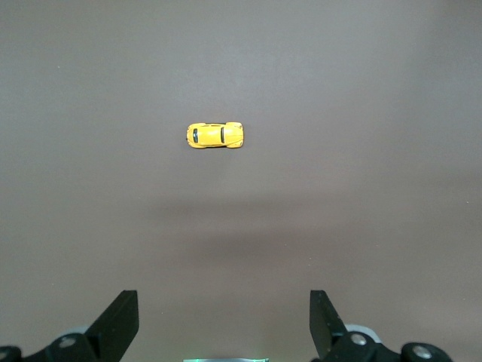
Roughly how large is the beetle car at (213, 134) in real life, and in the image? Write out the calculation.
Physical size ≈ 10.4 cm
Edges: (187, 134), (242, 134)
Apparent size = 242 - 187 = 55 px
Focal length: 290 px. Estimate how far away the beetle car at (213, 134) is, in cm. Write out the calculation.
Distance = focal length * physical size / apparent size = 290 * 10.4 / 55 = 54.8 cm
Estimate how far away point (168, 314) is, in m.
0.637
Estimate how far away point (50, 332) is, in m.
0.645
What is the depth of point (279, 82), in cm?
54.3
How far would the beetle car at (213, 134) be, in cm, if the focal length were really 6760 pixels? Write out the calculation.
Distance = focal length * physical size / apparent size = 6760 * 10.4 / 55 = 1278.3 cm
